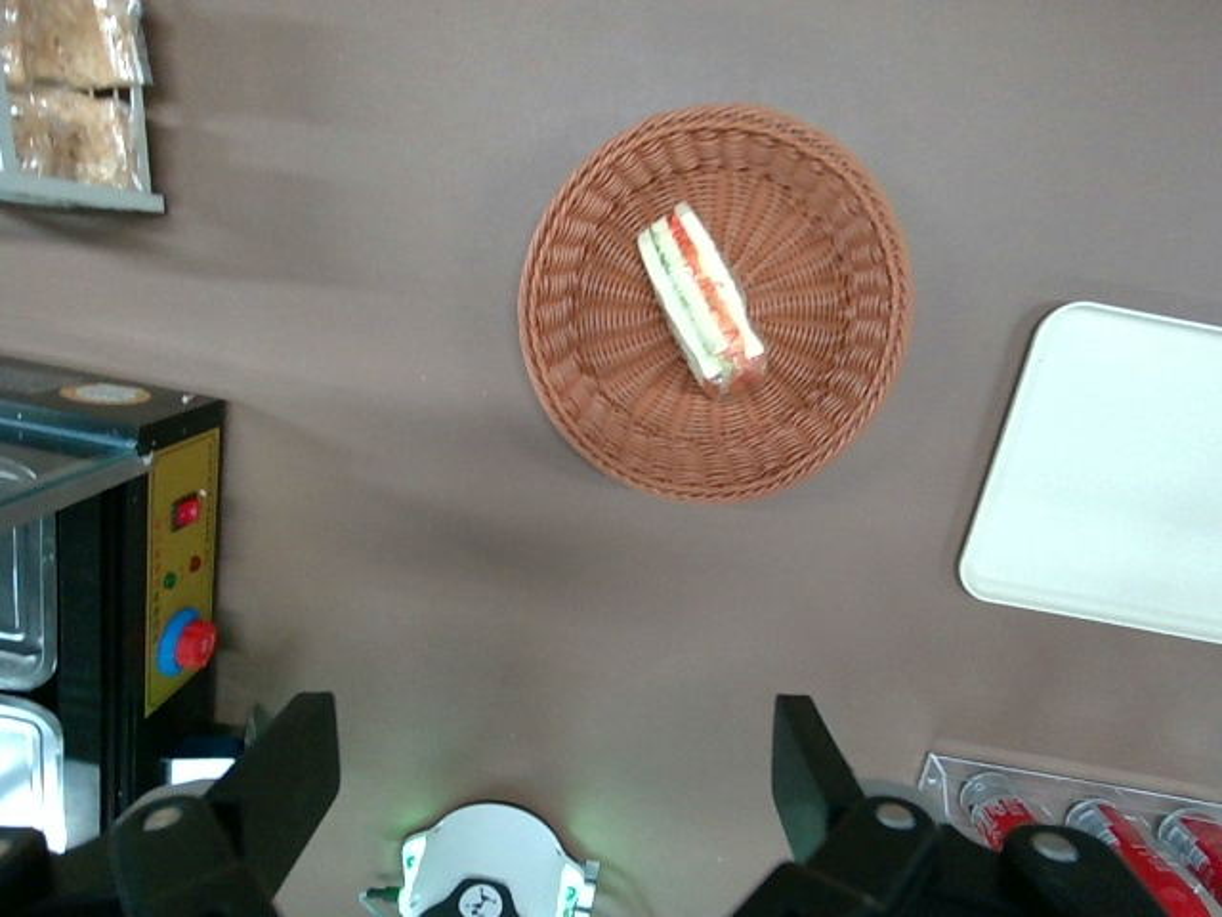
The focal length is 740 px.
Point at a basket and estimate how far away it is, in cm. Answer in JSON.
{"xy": [804, 228], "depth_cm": 57.4}
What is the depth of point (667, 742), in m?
0.721
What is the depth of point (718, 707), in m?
0.708
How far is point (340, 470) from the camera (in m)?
0.659
